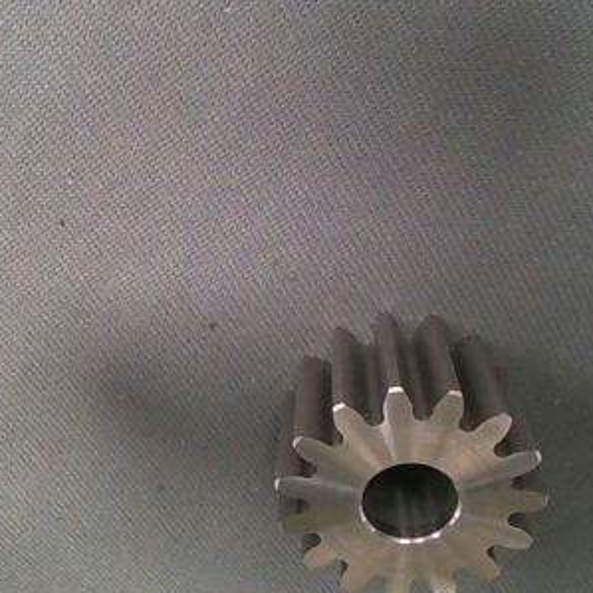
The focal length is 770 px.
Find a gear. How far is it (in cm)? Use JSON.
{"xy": [387, 401], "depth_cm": 11.0}
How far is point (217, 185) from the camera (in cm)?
12.5
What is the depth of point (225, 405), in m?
0.141
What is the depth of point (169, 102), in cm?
11.9
